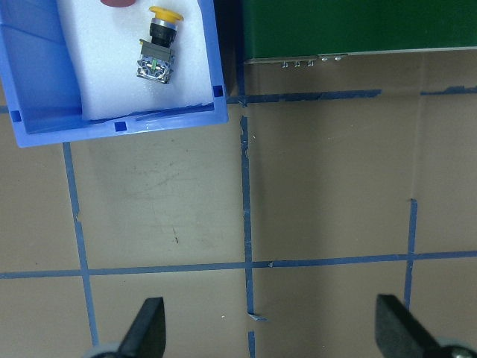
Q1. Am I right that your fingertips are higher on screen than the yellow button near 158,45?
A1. no

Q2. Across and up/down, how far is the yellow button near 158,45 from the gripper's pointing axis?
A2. left by 10.7 cm / up by 18.2 cm

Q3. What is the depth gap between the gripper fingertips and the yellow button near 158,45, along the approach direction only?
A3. 24.9 cm

